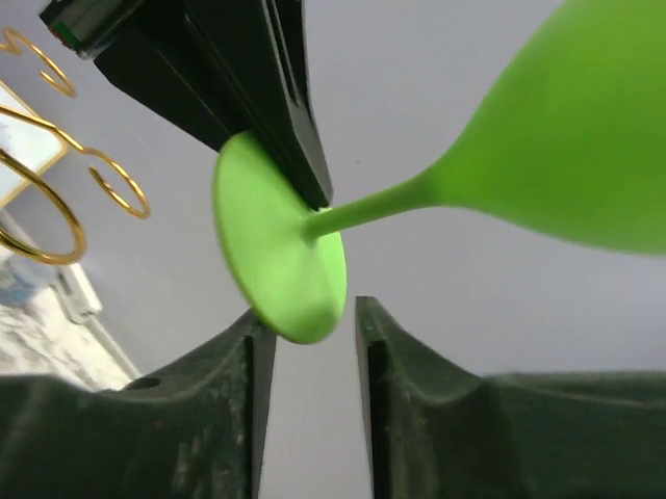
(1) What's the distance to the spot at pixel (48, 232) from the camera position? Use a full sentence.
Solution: The camera sees the spot at pixel (48, 232) at a depth of 0.648 m.
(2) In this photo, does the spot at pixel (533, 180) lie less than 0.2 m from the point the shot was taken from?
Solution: Yes.
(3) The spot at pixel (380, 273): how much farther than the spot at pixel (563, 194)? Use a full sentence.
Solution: The depth gap between the spot at pixel (563, 194) and the farther spot at pixel (380, 273) is 0.592 m.
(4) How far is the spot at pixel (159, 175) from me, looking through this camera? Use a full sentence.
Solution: In camera coordinates, the spot at pixel (159, 175) has a depth of 0.653 m.
